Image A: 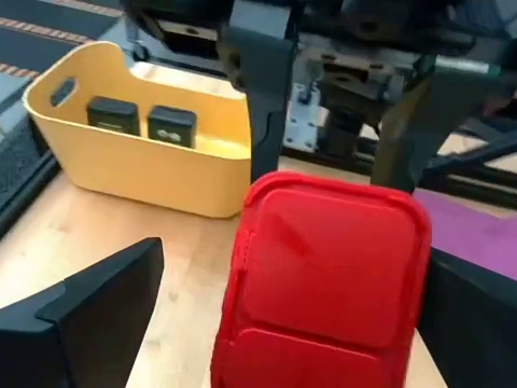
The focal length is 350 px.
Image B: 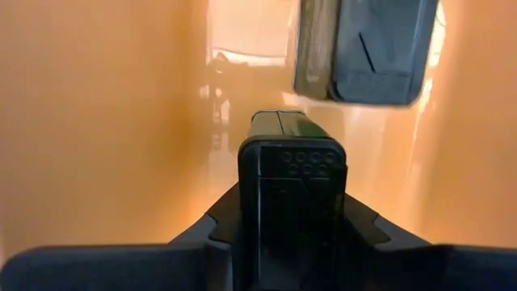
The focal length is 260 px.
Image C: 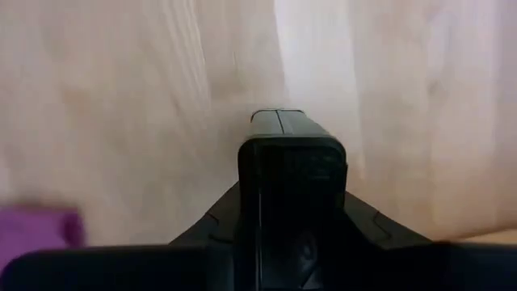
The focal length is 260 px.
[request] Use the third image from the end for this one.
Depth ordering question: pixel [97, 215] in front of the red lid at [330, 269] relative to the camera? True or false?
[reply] False.
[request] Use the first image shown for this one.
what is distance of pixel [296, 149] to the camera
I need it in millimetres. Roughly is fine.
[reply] 534mm.
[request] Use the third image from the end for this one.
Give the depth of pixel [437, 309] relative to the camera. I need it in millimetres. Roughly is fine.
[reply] 88mm.
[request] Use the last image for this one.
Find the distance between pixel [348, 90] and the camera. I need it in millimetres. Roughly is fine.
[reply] 165mm.
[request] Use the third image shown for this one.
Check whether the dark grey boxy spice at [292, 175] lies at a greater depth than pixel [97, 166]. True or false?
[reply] False.
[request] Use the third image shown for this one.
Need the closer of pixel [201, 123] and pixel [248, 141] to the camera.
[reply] Pixel [248, 141].
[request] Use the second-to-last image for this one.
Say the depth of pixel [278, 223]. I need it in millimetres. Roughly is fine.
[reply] 72mm.
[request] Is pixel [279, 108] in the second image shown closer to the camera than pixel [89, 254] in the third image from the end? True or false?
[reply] True.
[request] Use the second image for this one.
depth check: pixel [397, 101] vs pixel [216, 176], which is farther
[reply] Pixel [216, 176].
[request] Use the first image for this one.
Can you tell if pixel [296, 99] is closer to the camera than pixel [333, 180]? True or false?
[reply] False.
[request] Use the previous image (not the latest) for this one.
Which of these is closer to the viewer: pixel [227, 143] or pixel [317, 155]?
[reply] Pixel [317, 155].
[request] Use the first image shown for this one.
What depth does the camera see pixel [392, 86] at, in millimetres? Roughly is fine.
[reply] 150mm.
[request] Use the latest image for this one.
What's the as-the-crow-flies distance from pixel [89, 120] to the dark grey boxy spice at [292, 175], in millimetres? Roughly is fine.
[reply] 145mm.
